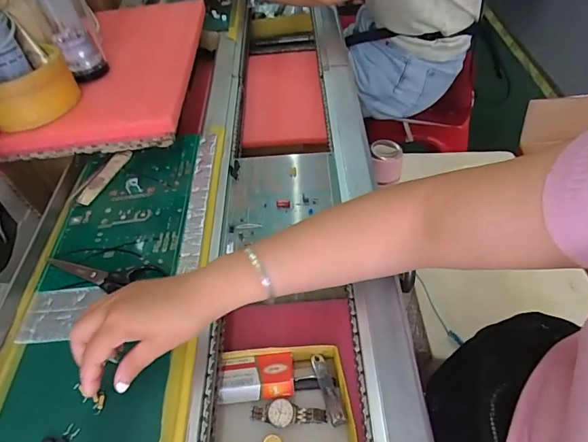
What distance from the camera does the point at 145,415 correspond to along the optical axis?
363mm

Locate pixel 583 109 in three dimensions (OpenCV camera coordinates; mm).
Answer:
(751, -288, 1074)

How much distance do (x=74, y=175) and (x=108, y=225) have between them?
10.8 centimetres

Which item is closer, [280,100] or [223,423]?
[223,423]

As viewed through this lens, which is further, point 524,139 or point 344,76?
point 524,139

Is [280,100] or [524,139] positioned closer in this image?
[280,100]

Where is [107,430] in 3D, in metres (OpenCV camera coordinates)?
(-0.160, 0.179, 0.355)

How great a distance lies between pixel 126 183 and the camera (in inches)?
21.28

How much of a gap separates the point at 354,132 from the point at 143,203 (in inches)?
11.73

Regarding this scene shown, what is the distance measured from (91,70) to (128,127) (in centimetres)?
19.5

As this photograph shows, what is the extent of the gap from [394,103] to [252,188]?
24.25 inches

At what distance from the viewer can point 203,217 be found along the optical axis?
1.612 ft

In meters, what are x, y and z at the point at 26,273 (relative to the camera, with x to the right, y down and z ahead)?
(-0.293, 0.057, 0.453)

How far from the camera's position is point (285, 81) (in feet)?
2.93

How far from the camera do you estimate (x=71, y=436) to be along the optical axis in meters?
0.35

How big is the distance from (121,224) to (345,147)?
0.989ft

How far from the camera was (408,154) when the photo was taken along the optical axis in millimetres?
870

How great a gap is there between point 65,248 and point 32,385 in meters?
0.15

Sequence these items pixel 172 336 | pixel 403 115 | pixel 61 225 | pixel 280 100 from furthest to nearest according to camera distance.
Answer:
1. pixel 403 115
2. pixel 280 100
3. pixel 61 225
4. pixel 172 336

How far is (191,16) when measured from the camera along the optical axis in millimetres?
744

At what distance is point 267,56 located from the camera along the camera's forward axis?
0.89m

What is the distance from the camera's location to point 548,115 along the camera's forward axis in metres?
1.09

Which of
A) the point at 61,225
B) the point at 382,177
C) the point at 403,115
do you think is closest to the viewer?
the point at 61,225
